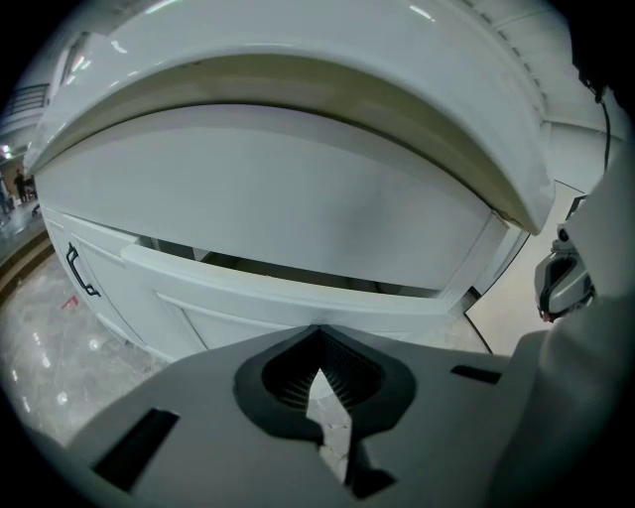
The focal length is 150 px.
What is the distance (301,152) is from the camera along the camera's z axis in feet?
0.254

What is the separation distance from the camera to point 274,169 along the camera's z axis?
0.068 metres

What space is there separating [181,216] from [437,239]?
18.6cm

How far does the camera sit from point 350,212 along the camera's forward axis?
8.5cm

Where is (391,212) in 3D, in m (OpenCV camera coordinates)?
(0.045, -0.026, 0.086)

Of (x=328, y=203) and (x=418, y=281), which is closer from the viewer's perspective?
(x=328, y=203)

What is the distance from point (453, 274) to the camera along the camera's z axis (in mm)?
118

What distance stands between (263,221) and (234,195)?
0.034 meters

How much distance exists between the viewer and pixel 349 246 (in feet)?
0.323

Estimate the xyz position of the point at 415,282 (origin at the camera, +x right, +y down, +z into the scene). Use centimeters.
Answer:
(8.6, 2.5, 11.9)

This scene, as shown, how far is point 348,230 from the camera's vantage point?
0.300 ft

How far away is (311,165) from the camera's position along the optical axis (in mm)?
84

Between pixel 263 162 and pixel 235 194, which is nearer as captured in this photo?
pixel 263 162

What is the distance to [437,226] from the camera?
0.302 feet

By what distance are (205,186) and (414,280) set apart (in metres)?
0.168

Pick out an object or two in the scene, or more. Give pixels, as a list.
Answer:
- drawer [299, 295]

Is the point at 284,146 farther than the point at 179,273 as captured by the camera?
No
